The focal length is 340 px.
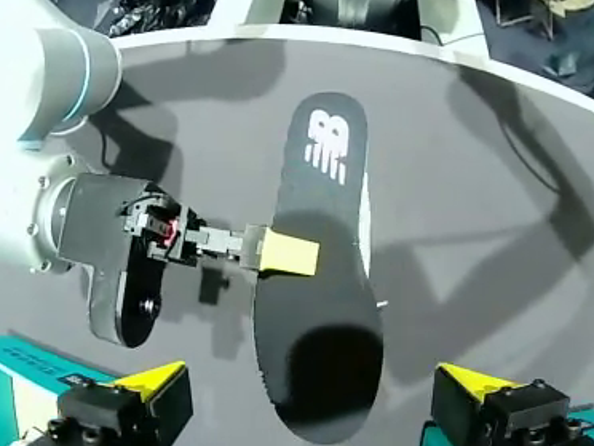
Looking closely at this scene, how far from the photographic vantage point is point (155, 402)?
0.253 ft

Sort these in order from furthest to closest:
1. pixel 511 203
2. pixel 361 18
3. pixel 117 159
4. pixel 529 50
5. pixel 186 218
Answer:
1. pixel 529 50
2. pixel 361 18
3. pixel 117 159
4. pixel 511 203
5. pixel 186 218

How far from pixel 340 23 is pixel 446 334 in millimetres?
822

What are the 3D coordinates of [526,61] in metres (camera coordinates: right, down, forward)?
(1.230, -0.929, 1.396)

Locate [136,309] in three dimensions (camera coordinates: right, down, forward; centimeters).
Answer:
(-10.9, 5.5, 20.4)

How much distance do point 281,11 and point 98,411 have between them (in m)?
1.02

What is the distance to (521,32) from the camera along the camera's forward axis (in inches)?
57.03

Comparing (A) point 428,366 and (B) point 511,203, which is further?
(B) point 511,203

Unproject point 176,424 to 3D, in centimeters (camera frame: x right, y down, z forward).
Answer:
(-3.9, 6.2, 8.8)

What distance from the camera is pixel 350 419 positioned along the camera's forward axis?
20.7cm

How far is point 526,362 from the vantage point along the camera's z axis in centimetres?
40.9

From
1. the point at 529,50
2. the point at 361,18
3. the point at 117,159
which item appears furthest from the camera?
the point at 529,50

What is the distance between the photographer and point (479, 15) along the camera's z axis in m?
1.47

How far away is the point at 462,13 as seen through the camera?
0.84 meters

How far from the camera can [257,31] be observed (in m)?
0.57

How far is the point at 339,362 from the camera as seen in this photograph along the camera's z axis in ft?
0.70

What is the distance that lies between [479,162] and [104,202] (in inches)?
20.36

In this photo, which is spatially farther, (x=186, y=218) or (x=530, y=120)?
(x=530, y=120)

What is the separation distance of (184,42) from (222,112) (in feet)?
0.68

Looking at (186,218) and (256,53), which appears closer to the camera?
(186,218)

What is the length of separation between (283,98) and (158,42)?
0.32 m

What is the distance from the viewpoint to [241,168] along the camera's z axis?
1.639ft

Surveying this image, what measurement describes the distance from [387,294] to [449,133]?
28.1 cm
